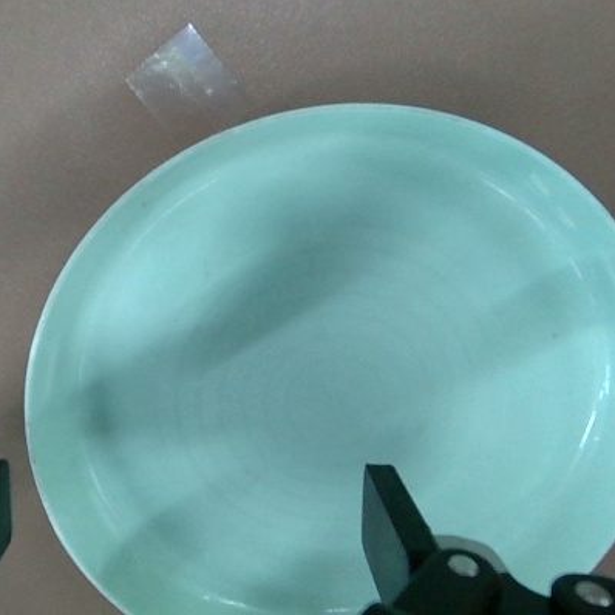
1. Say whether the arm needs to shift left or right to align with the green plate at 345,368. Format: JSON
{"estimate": "right"}
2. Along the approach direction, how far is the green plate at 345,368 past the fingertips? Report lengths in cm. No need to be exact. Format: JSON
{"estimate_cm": 2}
